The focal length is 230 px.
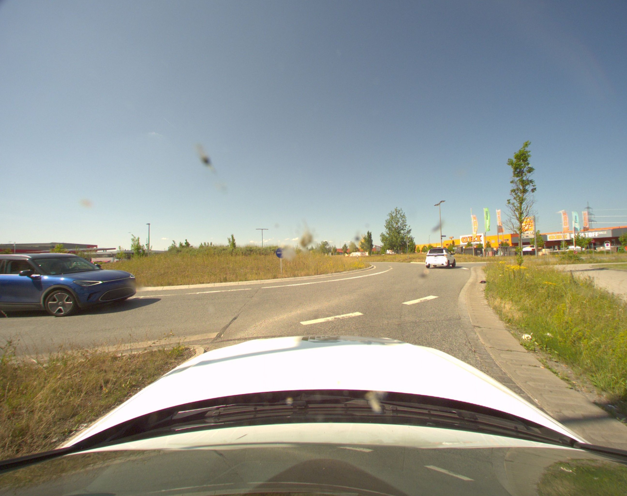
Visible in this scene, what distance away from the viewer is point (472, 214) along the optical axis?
44.2 metres

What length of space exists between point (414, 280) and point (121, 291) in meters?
10.7

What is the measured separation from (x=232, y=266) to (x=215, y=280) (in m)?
3.27

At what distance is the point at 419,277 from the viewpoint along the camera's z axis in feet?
36.9

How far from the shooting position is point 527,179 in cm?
1133

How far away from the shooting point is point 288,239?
13.1 m

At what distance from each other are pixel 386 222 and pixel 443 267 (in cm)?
3625

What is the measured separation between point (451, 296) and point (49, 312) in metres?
10.7

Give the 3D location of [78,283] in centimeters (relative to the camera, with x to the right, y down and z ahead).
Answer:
(-638, 98, 626)

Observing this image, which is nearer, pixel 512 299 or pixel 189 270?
pixel 512 299

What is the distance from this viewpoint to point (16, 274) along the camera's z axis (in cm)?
591

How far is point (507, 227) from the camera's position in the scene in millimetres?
11971

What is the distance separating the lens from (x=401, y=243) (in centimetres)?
4985

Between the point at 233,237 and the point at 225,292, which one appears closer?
the point at 225,292

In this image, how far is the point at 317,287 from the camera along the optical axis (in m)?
9.10

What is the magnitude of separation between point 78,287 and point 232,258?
9.88 meters

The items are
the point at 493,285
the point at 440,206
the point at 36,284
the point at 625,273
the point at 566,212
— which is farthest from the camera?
the point at 566,212

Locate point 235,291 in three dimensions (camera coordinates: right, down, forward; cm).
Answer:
(-309, 166, 875)

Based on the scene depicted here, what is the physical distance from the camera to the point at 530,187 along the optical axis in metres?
11.4

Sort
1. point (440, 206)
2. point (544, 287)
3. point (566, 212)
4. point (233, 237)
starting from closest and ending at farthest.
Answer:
1. point (544, 287)
2. point (233, 237)
3. point (440, 206)
4. point (566, 212)

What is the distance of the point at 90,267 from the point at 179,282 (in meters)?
3.24

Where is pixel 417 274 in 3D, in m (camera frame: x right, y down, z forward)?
(5.38, 1.50, 12.66)

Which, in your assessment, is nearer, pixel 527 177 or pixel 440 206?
pixel 527 177
